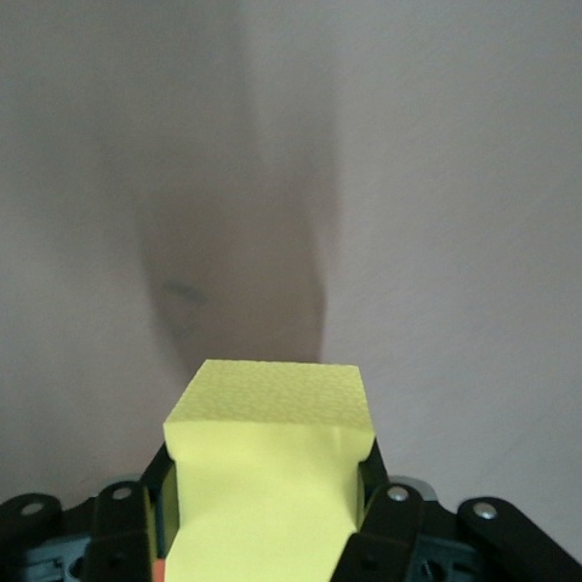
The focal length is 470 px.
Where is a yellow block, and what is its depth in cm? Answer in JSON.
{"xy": [269, 439], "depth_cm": 13.1}
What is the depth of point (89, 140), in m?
0.194
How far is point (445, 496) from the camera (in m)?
0.252
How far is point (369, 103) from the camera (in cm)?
19.2
